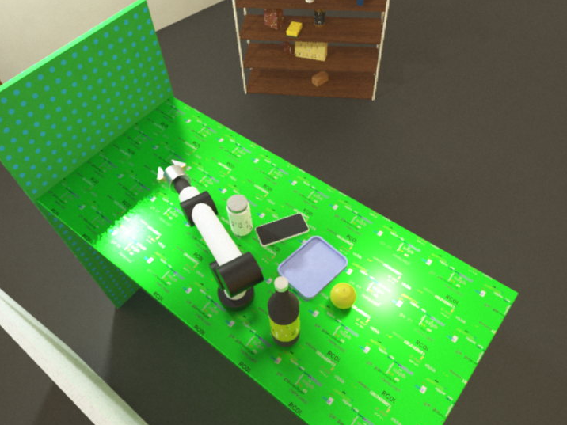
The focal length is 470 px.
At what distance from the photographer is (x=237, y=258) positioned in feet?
3.579

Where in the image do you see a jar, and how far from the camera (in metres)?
[239, 214], 1.378 metres

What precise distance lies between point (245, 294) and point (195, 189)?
34.0 cm

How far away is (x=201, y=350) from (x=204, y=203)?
106.8 cm

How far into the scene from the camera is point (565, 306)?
87.43 inches

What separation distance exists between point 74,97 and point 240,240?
704 mm

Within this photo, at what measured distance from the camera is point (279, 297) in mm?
1071

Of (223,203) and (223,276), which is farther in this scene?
(223,203)

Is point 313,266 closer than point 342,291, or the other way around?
point 342,291

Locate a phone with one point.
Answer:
[281,229]

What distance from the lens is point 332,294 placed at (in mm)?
1290

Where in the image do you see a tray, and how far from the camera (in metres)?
[313, 267], 1.396 metres

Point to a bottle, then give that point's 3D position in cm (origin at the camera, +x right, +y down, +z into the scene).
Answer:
(283, 314), at (0.1, 23.8, 110.2)

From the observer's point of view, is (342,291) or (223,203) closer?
(342,291)

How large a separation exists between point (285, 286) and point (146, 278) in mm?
550

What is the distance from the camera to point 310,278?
4.512 ft

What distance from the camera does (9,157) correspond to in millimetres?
1436

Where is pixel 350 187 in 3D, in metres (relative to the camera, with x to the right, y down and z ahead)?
(0.376, -0.137, 2.675)

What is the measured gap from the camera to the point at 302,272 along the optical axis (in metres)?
1.387

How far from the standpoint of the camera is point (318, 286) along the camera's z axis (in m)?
1.358

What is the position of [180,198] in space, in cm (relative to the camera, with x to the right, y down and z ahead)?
(-30.3, -4.2, 138.8)
